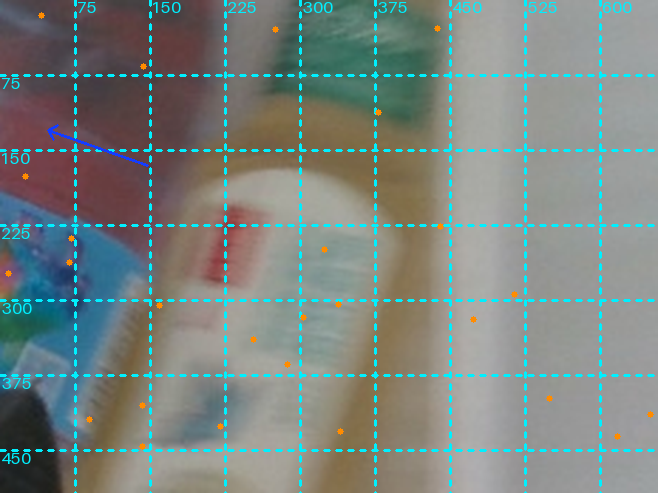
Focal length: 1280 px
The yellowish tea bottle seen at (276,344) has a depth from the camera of 26.0 cm.
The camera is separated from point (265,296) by 26.1 cm.
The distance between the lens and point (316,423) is 25.9 cm.
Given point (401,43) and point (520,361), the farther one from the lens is point (520,361).
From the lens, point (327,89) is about 27.5 cm away.
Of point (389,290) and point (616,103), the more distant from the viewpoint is point (616,103).
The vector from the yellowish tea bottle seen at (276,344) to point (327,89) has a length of 5.6 cm.
